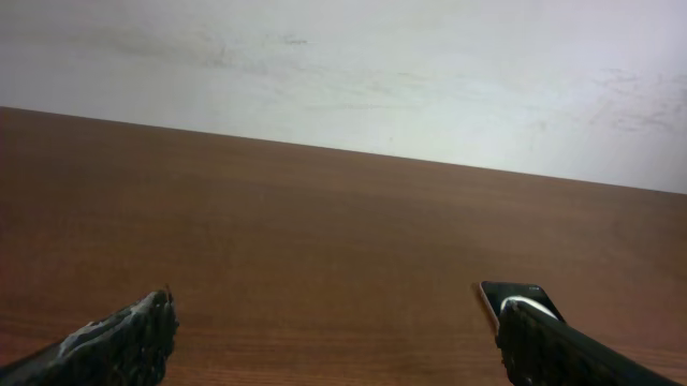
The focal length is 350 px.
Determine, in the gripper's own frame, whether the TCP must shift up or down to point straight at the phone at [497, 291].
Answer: Move down.
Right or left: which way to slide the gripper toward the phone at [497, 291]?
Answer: For the phone at [497, 291], it's right.
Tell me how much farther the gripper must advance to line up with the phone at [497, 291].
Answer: Approximately 21.2 cm.
